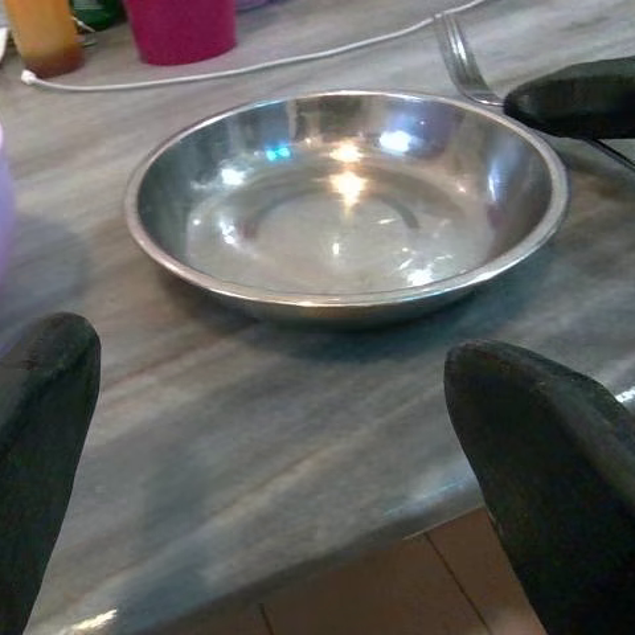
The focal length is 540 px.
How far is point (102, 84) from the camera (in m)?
0.403
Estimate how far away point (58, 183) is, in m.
0.284
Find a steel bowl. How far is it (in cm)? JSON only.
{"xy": [331, 208], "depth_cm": 22.5}
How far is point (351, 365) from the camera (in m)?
0.163
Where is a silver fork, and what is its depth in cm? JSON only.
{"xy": [461, 60], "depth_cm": 33.6}
